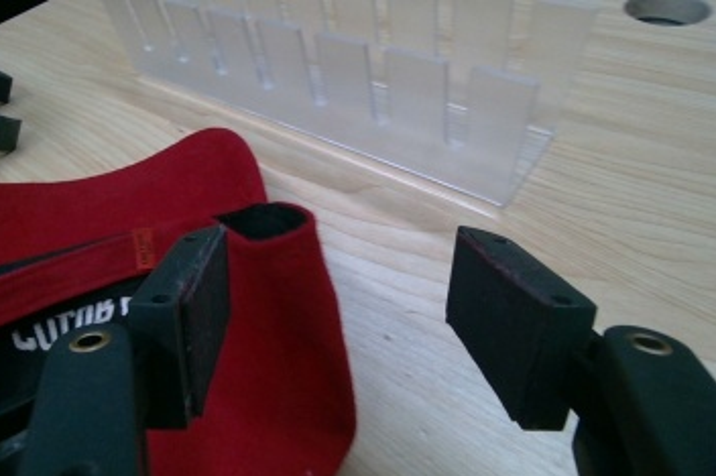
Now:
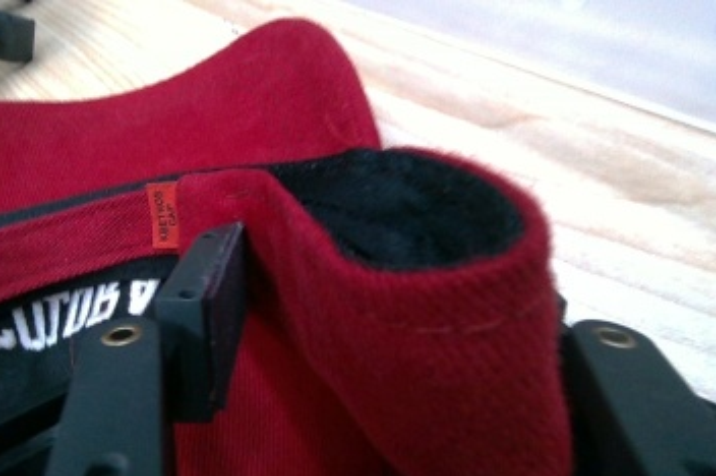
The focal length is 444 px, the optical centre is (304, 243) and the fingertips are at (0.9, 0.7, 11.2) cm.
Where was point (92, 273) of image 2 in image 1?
[95, 291]
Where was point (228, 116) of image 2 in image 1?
[181, 190]
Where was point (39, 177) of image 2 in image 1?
[47, 235]
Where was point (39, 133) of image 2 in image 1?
[41, 205]
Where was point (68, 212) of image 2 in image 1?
[78, 251]
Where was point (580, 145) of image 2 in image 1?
[397, 201]
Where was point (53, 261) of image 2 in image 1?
[68, 283]
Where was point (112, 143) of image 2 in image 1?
[97, 210]
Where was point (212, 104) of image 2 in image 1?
[168, 182]
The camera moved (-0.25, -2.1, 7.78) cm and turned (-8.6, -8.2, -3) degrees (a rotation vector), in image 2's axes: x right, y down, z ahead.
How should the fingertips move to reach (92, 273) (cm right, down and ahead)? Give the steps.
Same point in image 1: (95, 291)
Lens distortion: small
With the camera's turn undone = (95, 291) rotated by (8.6, 8.2, 3) degrees = (168, 215)
Disparity in x = 168 - 92 = 76 px
Pixels from centre = 168 - 304 = -136 px
Depth = (focal length * move right - pixels from centre * move ahead) / disparity = (444 * (-0.25) - (-136) * 7.78) / 76 = (-111 - (-1058.08)) / 76 = 947.08 / 76 = 12.5 cm
Right of the camera = (x - centre x) * depth / focal length = (92 - 304) * 12.5 / 444 = -6.0 cm
Down from the camera = (y - centre y) * depth / focal length = (273 - 243) * 12.5 / 444 = 0.8 cm
Offset = (right, down, depth) - fingertips = (-6.0, 0.8, 12.5) - (0.9, 0.7, 11.2) = (-6.9, 0.1, 1.3) cm
If I closed now, would that point be between the fingertips? no
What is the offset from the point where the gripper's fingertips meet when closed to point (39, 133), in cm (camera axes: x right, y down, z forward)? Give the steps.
Same point in image 1: (41, 205)
Lens distortion: small
With the camera's turn undone = (41, 205) rotated by (8.6, 8.2, 3) degrees = (119, 130)
Disparity in x = 119 - 39 = 80 px
Pixels from centre = 119 - 304 = -185 px
Depth = (focal length * move right - pixels from centre * move ahead) / disparity = (444 * (-0.25) - (-185) * 7.78) / 80 = (-111 - (-1439.3)) / 80 = 1328.3 / 80 = 16.6 cm
Right of the camera = (x - centre x) * depth / focal length = (39 - 304) * 16.6 / 444 = -9.9 cm
Down from the camera = (y - centre y) * depth / focal length = (133 - 243) * 16.6 / 444 = -4.1 cm
Offset = (right, down, depth) - fingertips = (-9.9, -4.1, 16.6) - (0.9, 0.7, 11.2) = (-10.8, -4.8, 5.4) cm
If I closed now, would that point be between the fingertips? no
